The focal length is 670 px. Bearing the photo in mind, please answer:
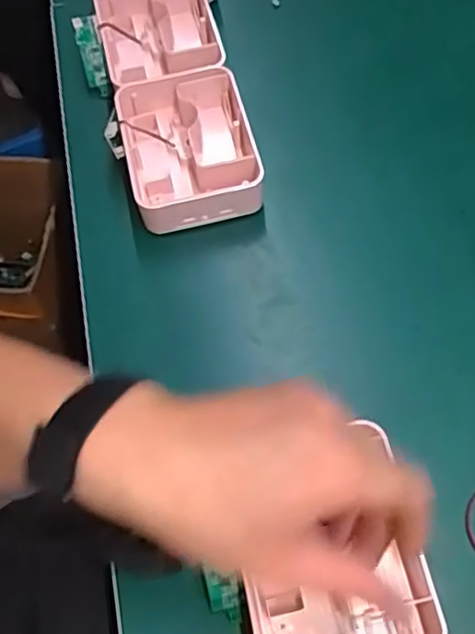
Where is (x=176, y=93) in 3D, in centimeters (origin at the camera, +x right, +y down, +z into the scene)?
(-5.0, -18.4, 53.0)

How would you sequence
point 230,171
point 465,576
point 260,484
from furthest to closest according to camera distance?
point 230,171 → point 465,576 → point 260,484

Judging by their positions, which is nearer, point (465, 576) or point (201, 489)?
point (201, 489)

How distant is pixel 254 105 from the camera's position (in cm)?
63.5

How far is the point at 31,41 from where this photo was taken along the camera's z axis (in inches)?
37.11

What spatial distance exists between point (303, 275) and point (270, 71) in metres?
0.23

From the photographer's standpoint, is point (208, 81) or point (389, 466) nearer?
point (389, 466)

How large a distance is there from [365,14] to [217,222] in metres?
0.27

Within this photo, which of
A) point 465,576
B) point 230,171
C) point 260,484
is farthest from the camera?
point 230,171

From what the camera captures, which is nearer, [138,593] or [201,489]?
[201,489]

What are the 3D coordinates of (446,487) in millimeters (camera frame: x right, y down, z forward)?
(150, 120, 484)

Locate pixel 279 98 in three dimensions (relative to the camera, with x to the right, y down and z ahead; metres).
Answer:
(0.041, -0.211, 0.622)

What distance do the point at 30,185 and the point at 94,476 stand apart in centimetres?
93.9

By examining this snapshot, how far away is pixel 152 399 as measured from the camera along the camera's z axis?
0.30 m

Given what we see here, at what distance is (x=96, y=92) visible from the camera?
588 mm

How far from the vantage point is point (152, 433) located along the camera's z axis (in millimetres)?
290

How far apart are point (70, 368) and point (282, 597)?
0.586 feet

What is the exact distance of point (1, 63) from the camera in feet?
3.38

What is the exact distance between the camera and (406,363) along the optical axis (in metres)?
0.50

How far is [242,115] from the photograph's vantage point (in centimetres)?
52.4

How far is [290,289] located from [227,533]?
253 mm

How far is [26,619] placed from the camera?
0.52 metres

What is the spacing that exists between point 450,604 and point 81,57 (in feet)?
1.67
